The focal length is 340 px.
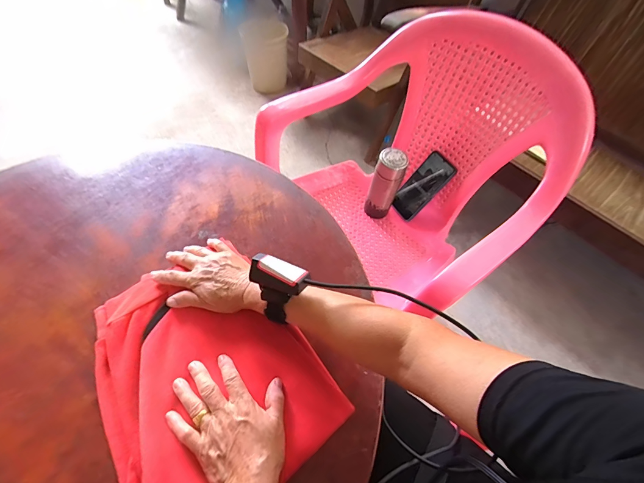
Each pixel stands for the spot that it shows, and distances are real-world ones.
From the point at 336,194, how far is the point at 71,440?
0.653 m

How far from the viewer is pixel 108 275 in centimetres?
51.4

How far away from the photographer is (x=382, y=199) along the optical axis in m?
0.764

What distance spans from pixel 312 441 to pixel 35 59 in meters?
2.225

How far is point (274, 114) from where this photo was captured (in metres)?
0.710

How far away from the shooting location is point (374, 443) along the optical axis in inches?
15.85

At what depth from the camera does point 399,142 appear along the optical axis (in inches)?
32.00

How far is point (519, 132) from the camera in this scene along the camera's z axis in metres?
0.625

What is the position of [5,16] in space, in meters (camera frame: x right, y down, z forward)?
(-1.748, -1.244, 1.868)

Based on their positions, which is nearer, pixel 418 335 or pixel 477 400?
pixel 477 400

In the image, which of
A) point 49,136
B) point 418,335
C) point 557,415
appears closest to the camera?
point 557,415

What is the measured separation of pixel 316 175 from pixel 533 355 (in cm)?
81.6

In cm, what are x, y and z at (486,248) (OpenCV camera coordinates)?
(25.7, 1.1, 53.0)

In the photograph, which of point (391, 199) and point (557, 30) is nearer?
point (391, 199)

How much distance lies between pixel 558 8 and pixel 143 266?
1.309 m

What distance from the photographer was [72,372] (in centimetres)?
43.7

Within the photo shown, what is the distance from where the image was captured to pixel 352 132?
1461 mm

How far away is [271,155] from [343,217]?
0.724 ft

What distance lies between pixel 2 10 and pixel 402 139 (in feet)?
8.214

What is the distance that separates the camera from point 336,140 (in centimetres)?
146.6

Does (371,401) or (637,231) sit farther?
(637,231)

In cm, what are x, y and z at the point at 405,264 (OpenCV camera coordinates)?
(18.0, 5.1, 73.0)

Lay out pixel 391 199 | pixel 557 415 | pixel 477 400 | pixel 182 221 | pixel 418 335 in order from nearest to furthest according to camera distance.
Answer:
pixel 557 415 < pixel 477 400 < pixel 418 335 < pixel 182 221 < pixel 391 199
